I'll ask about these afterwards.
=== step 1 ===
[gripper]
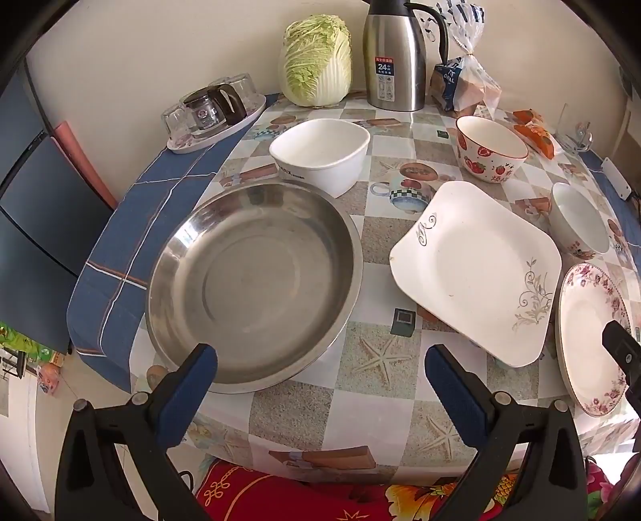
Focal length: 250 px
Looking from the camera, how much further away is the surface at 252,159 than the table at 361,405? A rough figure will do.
7 inches.
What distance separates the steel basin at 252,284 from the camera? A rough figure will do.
10 inches.
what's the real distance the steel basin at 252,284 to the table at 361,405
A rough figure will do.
6 inches.
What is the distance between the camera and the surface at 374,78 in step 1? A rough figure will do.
14 inches.
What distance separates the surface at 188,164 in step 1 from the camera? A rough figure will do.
16 inches.
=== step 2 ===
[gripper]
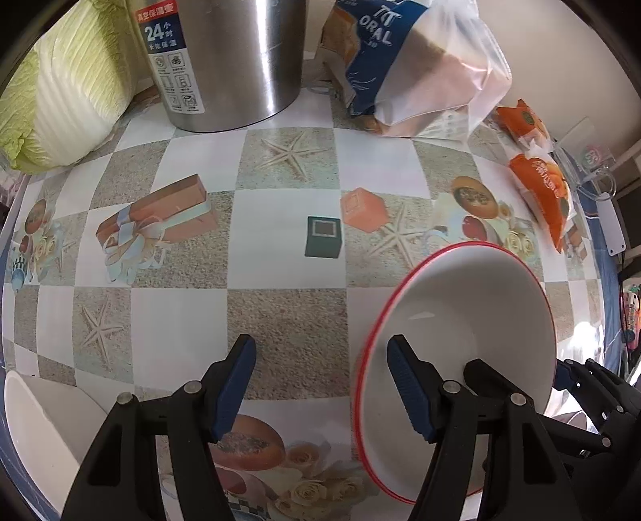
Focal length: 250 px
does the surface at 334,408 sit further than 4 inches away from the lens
Yep.
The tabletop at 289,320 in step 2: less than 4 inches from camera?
Nope.
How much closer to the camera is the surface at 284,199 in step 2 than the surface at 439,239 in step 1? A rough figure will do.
3 inches.
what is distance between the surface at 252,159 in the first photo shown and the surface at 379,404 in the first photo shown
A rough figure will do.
15 inches.
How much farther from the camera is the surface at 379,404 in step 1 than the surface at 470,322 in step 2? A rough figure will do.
2 inches.
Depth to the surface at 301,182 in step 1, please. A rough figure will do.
10 inches.
